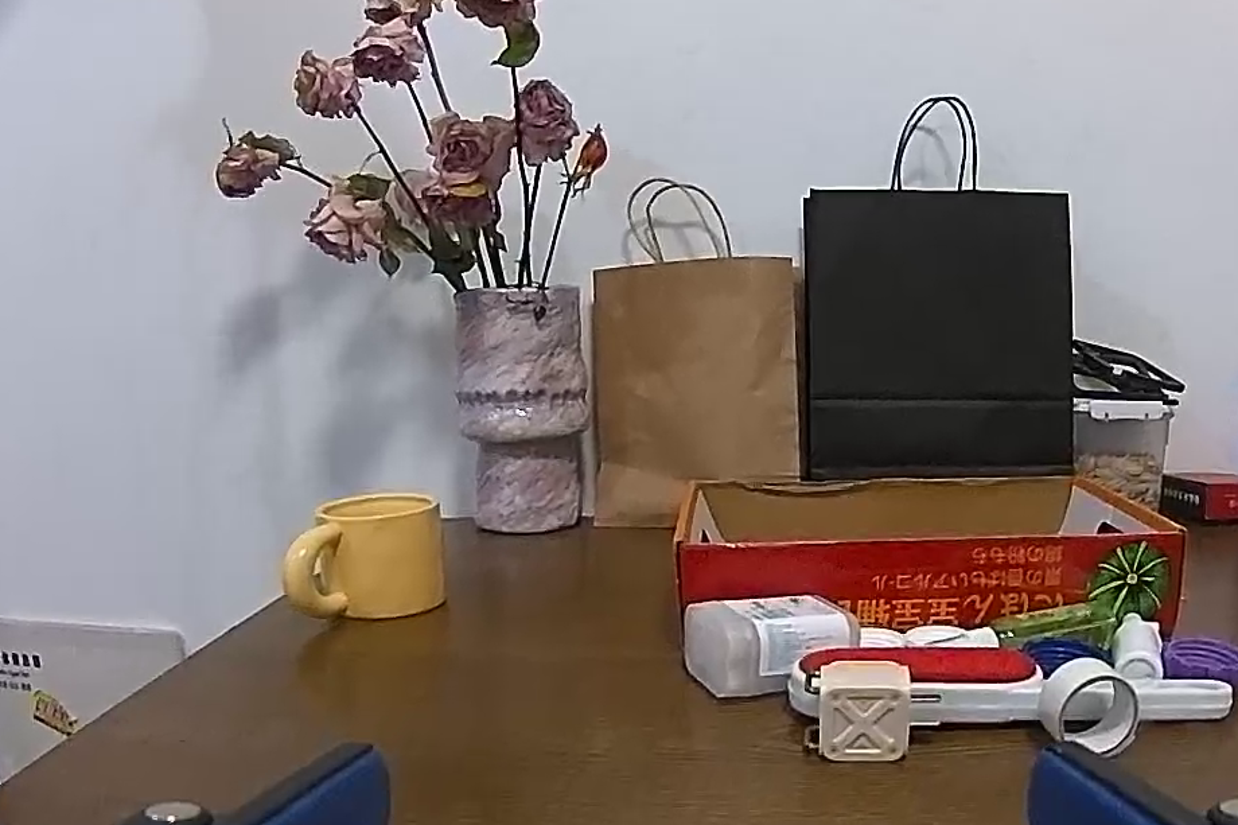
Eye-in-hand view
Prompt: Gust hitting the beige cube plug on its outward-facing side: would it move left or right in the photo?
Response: left

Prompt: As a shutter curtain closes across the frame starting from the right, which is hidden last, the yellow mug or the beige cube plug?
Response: the yellow mug

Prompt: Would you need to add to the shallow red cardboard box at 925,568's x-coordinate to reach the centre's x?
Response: no

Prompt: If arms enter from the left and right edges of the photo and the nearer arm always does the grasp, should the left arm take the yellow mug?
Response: yes

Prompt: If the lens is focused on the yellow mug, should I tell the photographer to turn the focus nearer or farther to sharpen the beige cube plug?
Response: nearer

